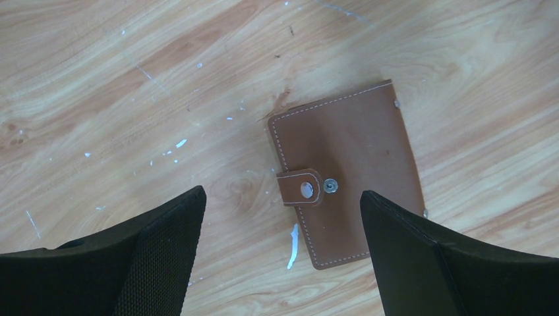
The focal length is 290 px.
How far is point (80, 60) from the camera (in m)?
0.194
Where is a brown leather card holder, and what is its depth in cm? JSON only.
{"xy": [340, 136], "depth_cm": 17.3}
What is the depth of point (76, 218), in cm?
20.9
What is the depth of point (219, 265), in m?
0.207
